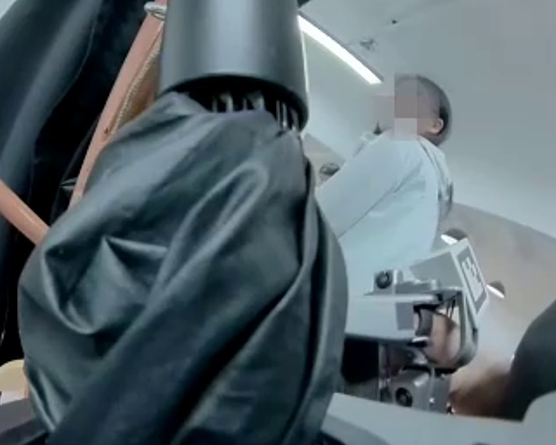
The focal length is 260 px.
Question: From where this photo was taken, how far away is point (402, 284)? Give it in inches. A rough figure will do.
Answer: 10 in

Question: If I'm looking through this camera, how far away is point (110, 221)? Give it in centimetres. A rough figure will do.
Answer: 6 cm

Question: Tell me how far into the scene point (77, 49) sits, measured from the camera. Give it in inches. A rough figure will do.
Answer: 6 in

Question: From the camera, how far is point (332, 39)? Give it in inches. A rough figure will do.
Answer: 110 in

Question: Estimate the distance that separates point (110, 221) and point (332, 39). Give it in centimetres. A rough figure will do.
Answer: 347 cm

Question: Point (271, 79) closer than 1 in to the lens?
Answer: nope

